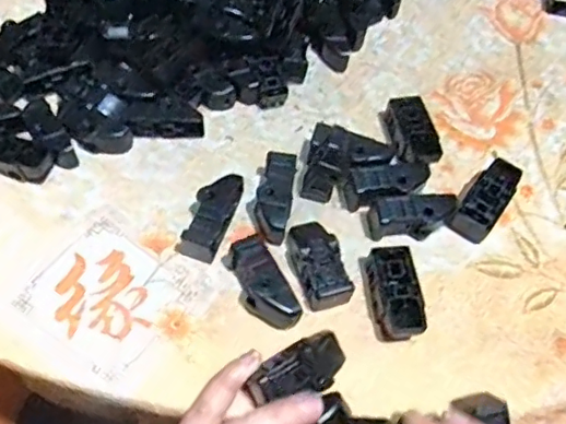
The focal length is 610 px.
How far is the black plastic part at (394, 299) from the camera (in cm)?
32.1
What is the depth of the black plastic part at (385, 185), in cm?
35.1
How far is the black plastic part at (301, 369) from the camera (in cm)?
28.6
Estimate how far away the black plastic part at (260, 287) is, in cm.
31.6
